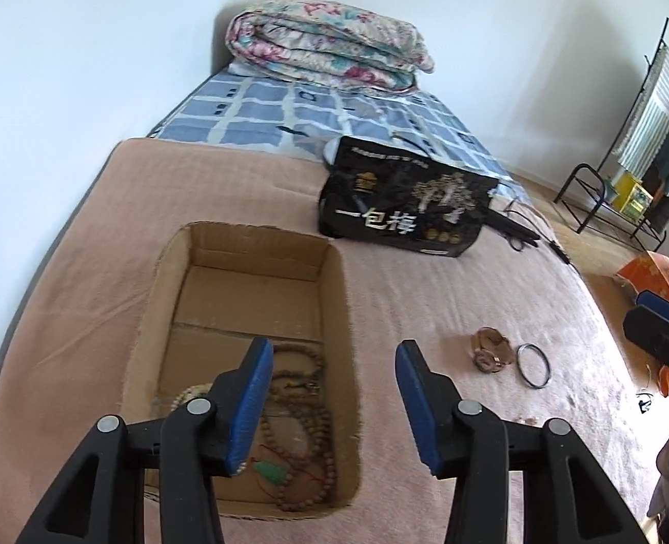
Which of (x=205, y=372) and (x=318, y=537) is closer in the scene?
(x=318, y=537)

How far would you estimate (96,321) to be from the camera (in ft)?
0.851

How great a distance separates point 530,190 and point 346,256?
1.920 meters

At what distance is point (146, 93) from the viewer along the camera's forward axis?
48.9 centimetres

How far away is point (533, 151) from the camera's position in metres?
1.727

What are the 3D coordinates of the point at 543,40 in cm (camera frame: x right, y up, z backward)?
(121.6, 132.5, -114.7)

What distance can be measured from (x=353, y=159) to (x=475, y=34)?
5.105 feet

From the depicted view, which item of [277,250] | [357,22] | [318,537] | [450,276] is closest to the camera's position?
[318,537]

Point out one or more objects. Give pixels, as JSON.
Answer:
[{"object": "ring", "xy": [533, 365]}]

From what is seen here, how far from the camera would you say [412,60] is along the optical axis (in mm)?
919

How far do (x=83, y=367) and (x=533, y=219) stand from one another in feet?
2.918

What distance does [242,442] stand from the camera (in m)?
0.075

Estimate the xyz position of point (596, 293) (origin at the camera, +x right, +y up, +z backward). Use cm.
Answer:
(130.4, -11.7, -117.4)

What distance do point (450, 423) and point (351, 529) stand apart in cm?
22.4

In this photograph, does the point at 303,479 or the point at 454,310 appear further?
the point at 454,310

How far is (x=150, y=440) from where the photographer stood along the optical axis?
0.220ft

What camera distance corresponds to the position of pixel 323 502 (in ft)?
0.675

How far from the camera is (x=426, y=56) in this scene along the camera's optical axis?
911mm
